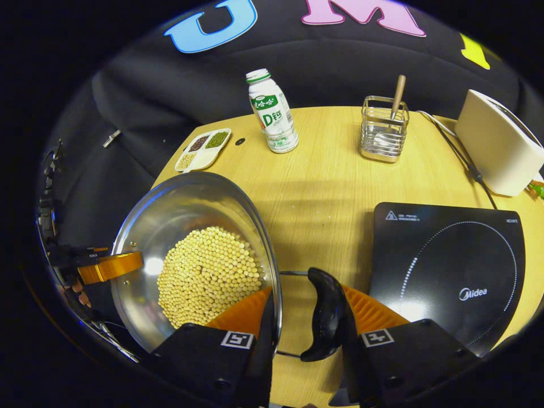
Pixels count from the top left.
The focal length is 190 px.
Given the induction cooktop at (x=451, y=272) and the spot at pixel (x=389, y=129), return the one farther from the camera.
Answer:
It would be the spot at pixel (x=389, y=129).
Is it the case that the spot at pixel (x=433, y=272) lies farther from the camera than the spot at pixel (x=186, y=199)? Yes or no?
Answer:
no
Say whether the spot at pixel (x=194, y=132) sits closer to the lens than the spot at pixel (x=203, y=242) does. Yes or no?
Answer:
no
